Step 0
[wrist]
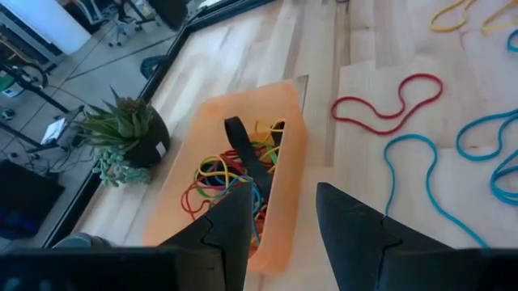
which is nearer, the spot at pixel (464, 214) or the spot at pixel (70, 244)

The spot at pixel (464, 214).

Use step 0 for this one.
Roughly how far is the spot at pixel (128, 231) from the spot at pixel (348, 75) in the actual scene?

35.7 centimetres.

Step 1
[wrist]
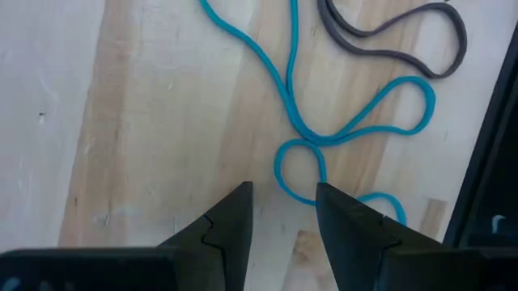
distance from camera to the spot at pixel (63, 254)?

3.5 centimetres.

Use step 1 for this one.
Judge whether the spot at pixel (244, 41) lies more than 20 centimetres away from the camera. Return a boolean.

False

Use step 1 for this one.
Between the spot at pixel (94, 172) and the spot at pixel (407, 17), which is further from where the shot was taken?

The spot at pixel (407, 17).

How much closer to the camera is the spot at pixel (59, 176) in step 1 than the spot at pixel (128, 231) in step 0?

27.3 centimetres.

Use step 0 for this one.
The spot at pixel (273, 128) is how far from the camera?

30.2 centimetres.

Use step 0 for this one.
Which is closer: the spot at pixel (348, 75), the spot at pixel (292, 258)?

The spot at pixel (292, 258).

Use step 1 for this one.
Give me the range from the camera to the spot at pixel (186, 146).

8.8 centimetres.

